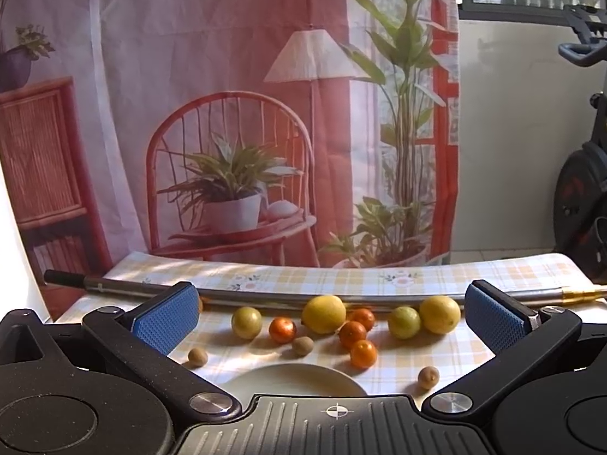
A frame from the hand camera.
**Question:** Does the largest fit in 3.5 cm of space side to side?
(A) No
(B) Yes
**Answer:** (A) No

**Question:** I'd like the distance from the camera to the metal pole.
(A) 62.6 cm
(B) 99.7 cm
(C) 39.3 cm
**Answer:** (A) 62.6 cm

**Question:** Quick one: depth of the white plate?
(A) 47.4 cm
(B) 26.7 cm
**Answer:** (A) 47.4 cm

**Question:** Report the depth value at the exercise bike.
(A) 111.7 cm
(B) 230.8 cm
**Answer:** (A) 111.7 cm

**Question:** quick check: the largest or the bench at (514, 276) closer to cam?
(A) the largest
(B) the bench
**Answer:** (A) the largest

